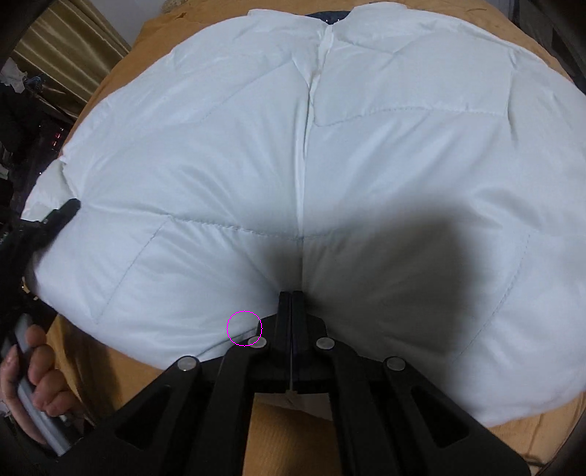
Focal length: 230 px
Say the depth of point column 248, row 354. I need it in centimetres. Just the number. 6.9
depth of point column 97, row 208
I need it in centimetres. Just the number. 13.1
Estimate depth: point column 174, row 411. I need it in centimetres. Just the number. 4.2
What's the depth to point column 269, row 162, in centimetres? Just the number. 13.0
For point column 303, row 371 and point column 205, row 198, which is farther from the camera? point column 205, row 198
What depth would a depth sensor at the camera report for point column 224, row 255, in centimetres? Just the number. 12.3
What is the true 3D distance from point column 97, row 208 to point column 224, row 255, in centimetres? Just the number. 12.4
